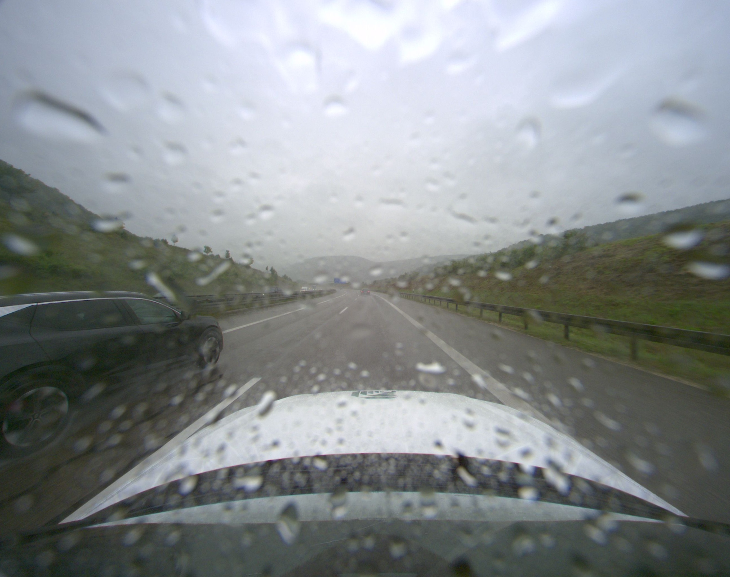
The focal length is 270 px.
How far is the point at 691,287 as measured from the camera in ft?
29.7

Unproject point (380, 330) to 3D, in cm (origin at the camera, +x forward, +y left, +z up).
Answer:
(1010, -38, -158)

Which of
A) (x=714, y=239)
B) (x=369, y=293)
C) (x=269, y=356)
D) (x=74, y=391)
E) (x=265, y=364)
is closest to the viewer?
(x=74, y=391)

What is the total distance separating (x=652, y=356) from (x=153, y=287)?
55.0 metres

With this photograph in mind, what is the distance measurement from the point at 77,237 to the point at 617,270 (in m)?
74.3

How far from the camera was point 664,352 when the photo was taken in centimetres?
681

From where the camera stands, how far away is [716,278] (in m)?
8.77

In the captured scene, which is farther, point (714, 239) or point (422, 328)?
point (714, 239)

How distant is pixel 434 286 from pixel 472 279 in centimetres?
1435

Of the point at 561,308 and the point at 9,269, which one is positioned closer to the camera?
the point at 561,308

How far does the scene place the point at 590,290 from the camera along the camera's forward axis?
12.9m

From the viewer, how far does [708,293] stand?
27.7 feet

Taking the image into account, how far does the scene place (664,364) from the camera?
5.03 meters

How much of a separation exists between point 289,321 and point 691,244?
17755 millimetres

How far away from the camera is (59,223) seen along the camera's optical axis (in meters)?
49.1

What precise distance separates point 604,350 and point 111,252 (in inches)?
2682

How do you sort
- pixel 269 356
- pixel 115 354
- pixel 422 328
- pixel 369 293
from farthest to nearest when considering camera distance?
pixel 369 293
pixel 422 328
pixel 269 356
pixel 115 354

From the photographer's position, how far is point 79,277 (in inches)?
1313

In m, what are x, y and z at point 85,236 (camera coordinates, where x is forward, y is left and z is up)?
(51.16, 53.27, 9.28)

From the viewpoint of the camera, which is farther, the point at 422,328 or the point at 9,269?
the point at 9,269

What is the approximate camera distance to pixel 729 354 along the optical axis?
4064 millimetres

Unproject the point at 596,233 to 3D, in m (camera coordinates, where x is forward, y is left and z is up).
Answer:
(18.91, -15.66, 3.65)

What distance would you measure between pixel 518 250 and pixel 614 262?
473 inches
